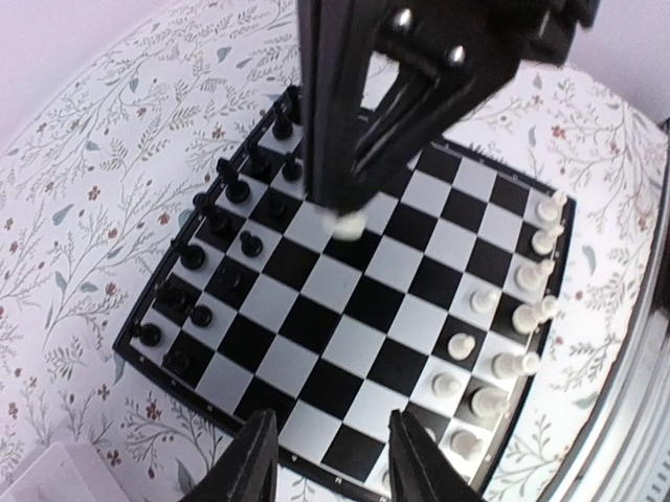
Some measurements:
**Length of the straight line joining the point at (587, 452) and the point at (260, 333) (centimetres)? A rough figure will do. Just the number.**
27

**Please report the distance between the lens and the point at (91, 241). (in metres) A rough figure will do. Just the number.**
0.28

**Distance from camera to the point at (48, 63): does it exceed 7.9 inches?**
yes

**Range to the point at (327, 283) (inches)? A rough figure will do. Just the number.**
9

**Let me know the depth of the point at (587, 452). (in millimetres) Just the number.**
194

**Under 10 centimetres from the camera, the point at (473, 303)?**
no

